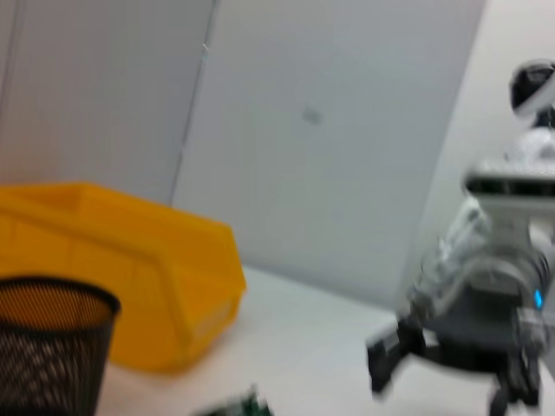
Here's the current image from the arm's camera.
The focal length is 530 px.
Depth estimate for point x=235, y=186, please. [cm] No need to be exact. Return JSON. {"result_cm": 85}
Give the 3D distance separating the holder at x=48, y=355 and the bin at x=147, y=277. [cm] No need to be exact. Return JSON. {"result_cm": 15}
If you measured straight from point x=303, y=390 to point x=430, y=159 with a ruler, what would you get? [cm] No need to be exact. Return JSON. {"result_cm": 43}
